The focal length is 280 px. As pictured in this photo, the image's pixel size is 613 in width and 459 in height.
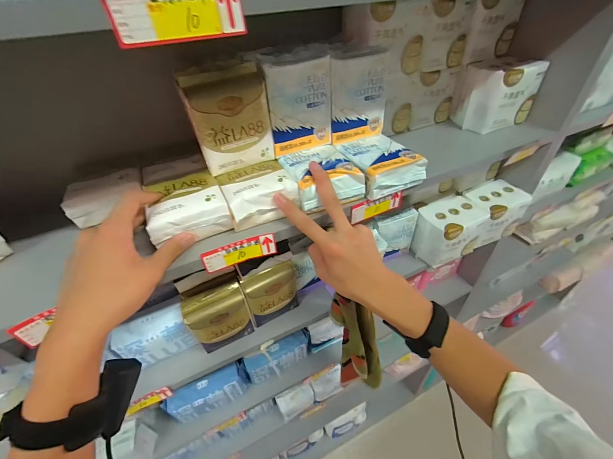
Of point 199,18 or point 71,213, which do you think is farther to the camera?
point 71,213

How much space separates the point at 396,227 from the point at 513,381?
0.300m

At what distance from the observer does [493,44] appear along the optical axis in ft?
1.716

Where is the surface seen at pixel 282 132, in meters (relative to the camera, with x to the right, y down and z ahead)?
(-0.033, -0.135, 0.387)

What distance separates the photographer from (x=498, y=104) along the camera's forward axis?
50.7 cm

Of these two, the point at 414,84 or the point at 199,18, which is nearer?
the point at 199,18

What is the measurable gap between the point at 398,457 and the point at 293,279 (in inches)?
38.86

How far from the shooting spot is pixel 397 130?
1.814 ft

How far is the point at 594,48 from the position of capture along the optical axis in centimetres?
45.9

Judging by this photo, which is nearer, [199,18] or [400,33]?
[199,18]

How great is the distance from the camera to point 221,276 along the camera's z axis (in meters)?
0.453

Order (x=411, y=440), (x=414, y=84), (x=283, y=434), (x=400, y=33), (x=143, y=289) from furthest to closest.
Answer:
(x=283, y=434)
(x=411, y=440)
(x=414, y=84)
(x=400, y=33)
(x=143, y=289)

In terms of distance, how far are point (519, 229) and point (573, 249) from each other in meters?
0.561

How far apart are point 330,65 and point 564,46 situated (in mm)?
447

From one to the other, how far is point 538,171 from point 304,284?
1.796ft

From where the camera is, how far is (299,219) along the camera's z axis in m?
0.349

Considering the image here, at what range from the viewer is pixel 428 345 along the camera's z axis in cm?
35.1

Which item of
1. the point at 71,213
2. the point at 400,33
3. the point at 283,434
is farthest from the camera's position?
the point at 283,434

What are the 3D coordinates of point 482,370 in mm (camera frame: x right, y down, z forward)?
(232, 185, 366)

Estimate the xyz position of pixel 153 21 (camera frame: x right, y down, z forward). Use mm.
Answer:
(-106, -144, 192)

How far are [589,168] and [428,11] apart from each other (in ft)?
2.460

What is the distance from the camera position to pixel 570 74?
48.8 cm

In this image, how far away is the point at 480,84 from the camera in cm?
50.3
